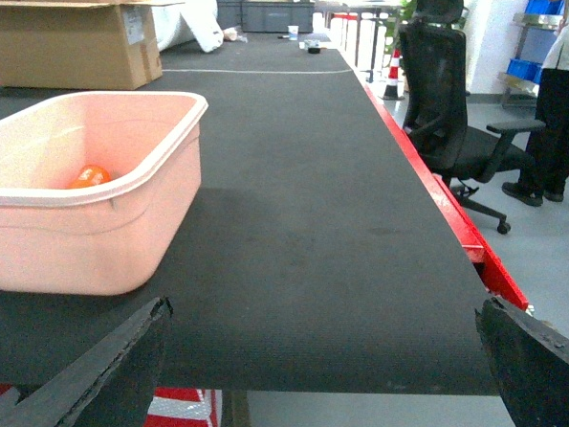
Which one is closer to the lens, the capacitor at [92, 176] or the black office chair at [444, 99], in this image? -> The capacitor is closest.
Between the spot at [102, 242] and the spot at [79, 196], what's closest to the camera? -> The spot at [79, 196], it seems.
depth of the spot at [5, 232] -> Roughly 34.6 centimetres from the viewpoint.
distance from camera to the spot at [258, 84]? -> Around 134.4 centimetres.
